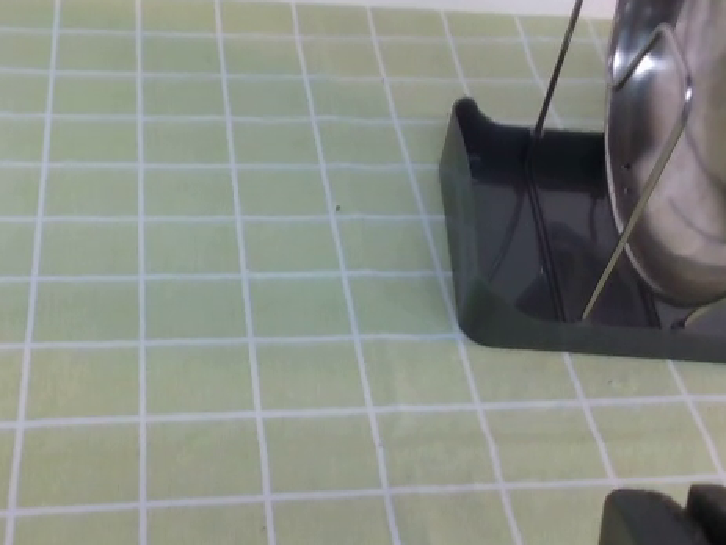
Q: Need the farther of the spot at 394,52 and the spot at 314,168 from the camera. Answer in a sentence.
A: Comparing the spot at 314,168 and the spot at 394,52, the more distant object is the spot at 394,52.
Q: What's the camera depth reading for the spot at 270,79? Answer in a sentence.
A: The estimated depth of the spot at 270,79 from the camera is 22.4 in.
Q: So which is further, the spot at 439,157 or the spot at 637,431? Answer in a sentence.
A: In terms of distance to the camera, between the spot at 439,157 and the spot at 637,431 the larger belongs to the spot at 439,157.
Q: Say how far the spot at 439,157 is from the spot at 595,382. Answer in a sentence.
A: The distance separating the spot at 439,157 and the spot at 595,382 is roughly 6.5 in.
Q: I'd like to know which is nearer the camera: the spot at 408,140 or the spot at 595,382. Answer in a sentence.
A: When the spot at 408,140 and the spot at 595,382 are compared by distance to the camera, the closer is the spot at 595,382.
